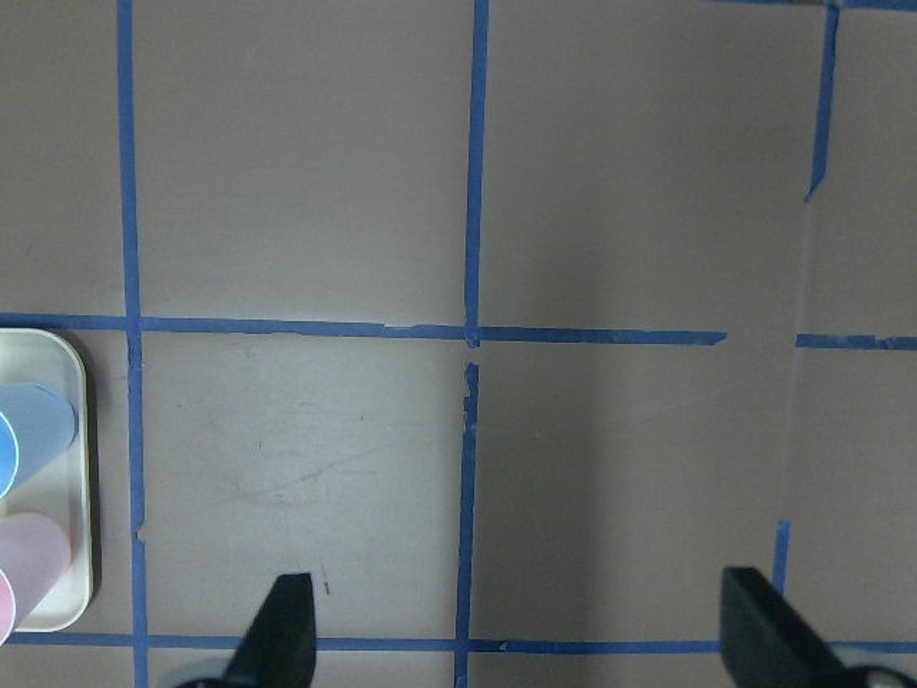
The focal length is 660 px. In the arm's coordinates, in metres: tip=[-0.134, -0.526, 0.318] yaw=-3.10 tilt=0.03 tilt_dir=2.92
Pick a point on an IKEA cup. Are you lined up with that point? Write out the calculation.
IKEA cup: pixel (36, 416)
Where the gripper would land: (467, 376)
Error right in the picture ≈ -0.274 m
Error up in the picture ≈ -0.014 m
Picture right, in the arm's axes = (cos(yaw), sin(yaw)) = (cos(-3.10), sin(-3.10)) = (-0.999, -0.042)
Picture up, in the arm's axes = (-sin(yaw), cos(yaw)) = (0.042, -0.999)
Move = error right · picture right + error up · picture up = -0.274 · (-0.999, -0.042) + (-0.014) · (0.042, -0.999) = (0.273, 0.025) m
Target = tip + move = (-0.134, -0.526) + (0.273, 0.025) = (0.139, -0.501) m
Distance to move = √(0.273² + 0.025²) = 0.274 m
Lined up (within 0.02 m)? 0.274 ≥ 0.02, so no
